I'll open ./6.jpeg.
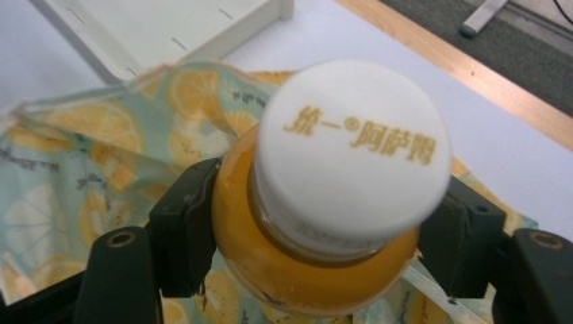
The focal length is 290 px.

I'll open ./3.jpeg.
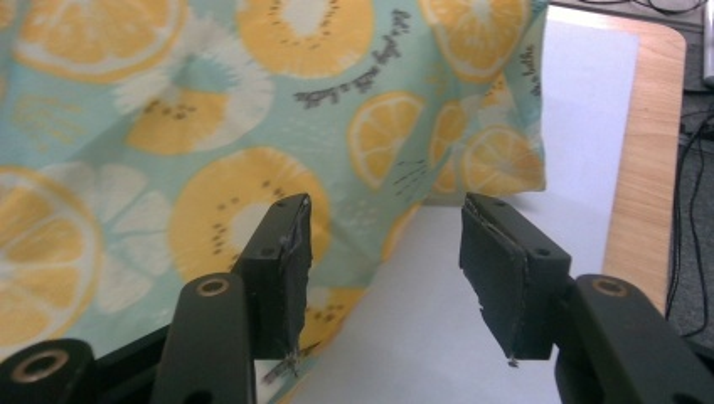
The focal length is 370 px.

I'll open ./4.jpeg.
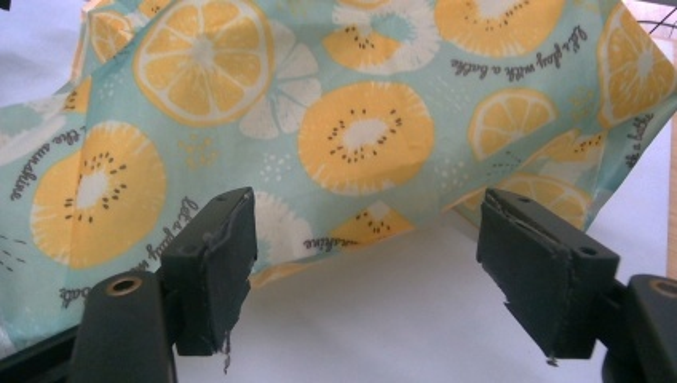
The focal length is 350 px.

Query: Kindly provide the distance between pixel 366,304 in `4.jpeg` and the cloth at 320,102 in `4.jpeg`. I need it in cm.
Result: about 11.1 cm
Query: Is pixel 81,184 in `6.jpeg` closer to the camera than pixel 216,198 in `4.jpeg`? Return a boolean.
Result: false
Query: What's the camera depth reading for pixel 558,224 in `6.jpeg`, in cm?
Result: about 24.1 cm
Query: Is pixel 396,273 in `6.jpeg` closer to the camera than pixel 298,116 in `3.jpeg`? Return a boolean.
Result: true
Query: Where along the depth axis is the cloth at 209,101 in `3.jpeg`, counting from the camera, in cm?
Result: about 11.0 cm
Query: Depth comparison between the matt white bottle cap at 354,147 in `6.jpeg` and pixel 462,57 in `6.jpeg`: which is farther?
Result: pixel 462,57 in `6.jpeg`
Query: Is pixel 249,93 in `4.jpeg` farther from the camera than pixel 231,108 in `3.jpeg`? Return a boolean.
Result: true
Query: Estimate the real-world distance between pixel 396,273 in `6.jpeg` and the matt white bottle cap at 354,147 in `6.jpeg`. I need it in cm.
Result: about 4.5 cm
